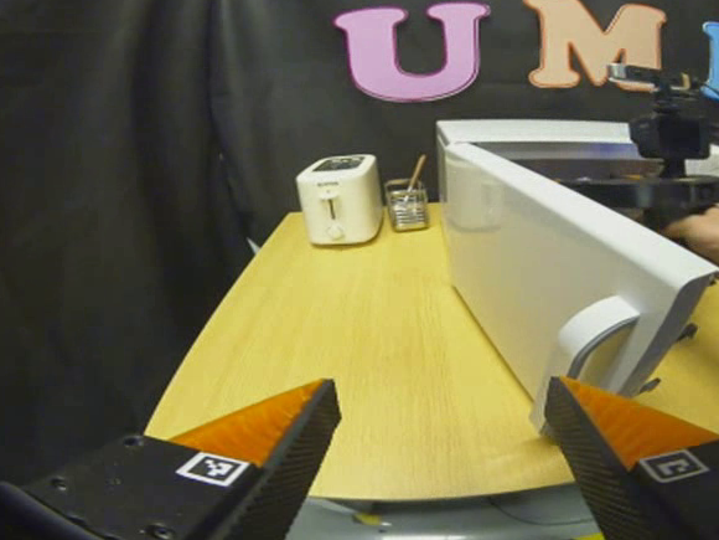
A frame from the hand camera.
**Question:** What is the true 3D distance from pixel 497,206 to pixel 652,378? A rough figure will do.
**Answer:** about 0.26 m

**Question:** Is pixel 408,102 nearer than 1 m to the camera or not? True or false?
**Answer:** true

**Question:** Find the real distance, not the image one, between pixel 248,41 and pixel 590,322. A rough figure will do.
**Answer:** about 0.85 m

